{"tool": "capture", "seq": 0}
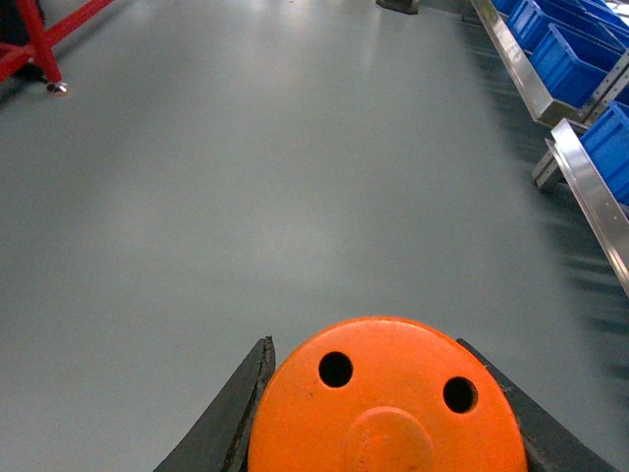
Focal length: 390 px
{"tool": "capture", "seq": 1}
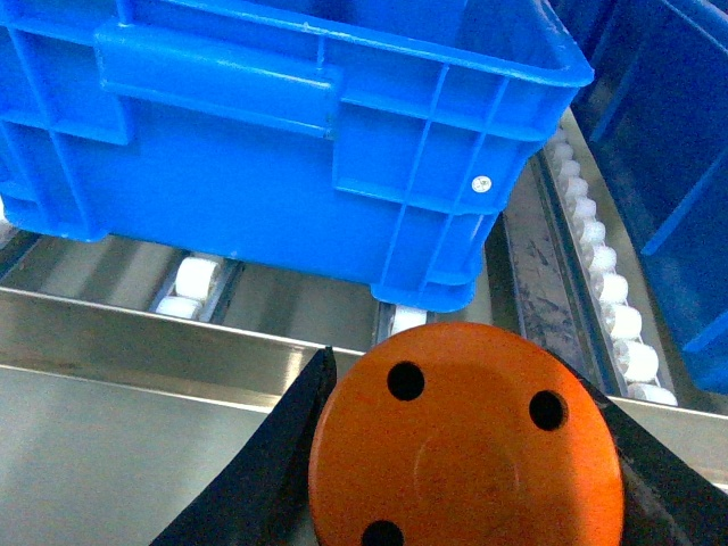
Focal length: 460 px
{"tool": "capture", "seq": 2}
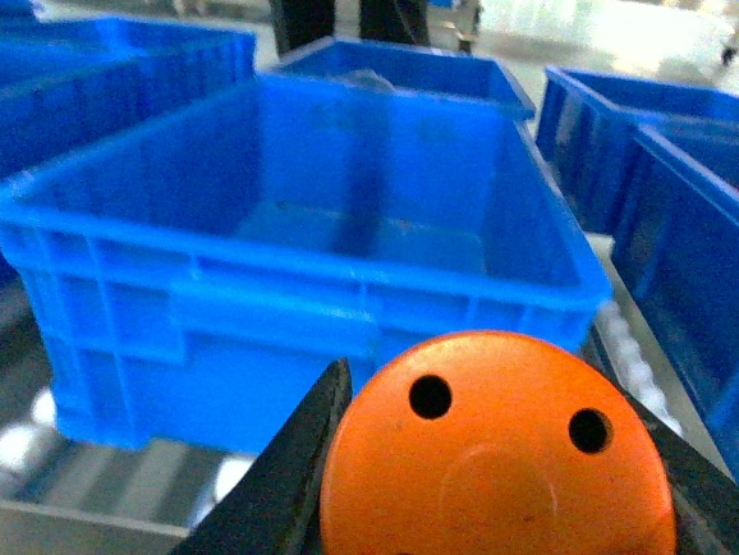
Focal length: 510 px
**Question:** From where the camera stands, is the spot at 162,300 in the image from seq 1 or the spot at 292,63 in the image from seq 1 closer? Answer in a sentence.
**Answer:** That's the spot at 292,63 in the image from seq 1.

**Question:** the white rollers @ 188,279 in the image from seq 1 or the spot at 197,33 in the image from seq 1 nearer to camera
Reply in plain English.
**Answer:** Should be the spot at 197,33 in the image from seq 1.

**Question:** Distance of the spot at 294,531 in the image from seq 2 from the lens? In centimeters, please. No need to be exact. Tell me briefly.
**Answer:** Approximately 6 cm.

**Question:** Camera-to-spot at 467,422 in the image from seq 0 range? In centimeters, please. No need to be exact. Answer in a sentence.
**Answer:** I'd say 7 cm.

